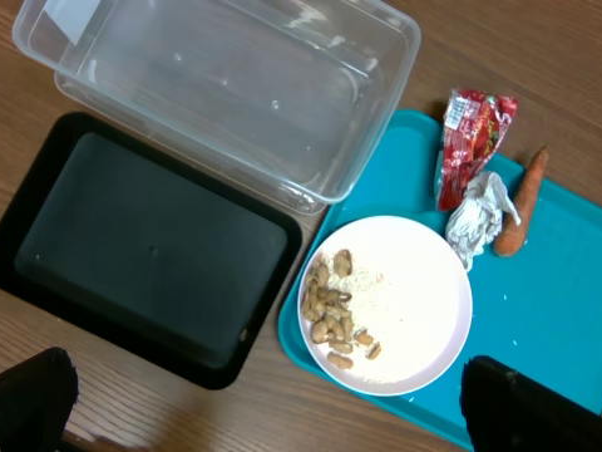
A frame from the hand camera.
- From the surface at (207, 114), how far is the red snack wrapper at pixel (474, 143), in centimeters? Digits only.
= 28.5
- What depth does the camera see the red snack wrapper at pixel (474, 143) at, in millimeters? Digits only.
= 442
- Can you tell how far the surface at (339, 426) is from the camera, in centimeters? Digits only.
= 43.9
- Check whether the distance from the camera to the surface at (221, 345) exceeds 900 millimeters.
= nope
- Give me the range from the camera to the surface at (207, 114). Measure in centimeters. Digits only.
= 43.5
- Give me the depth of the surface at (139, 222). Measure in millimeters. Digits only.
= 418
